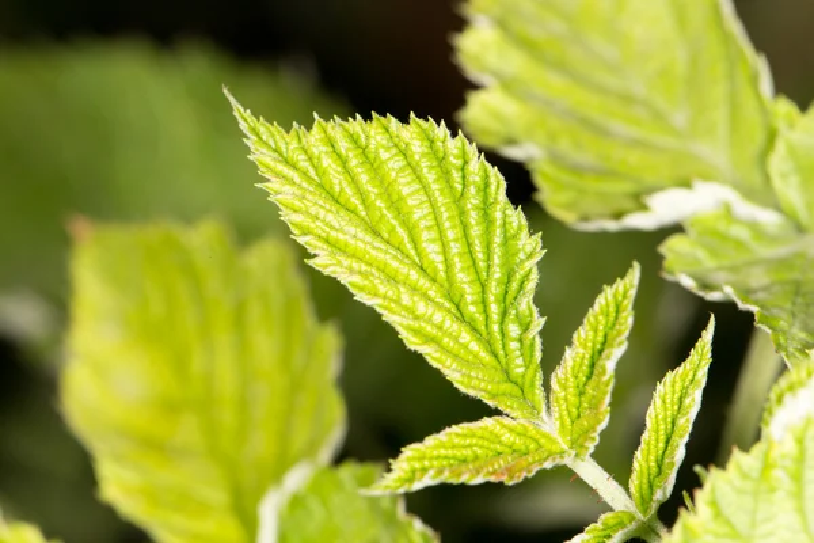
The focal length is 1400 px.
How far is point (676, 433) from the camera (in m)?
0.14
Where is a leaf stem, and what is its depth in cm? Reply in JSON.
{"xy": [750, 394], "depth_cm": 17.5}
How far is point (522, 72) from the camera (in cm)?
17.8
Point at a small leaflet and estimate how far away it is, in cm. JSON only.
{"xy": [417, 243], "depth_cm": 13.5}
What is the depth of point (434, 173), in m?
0.13
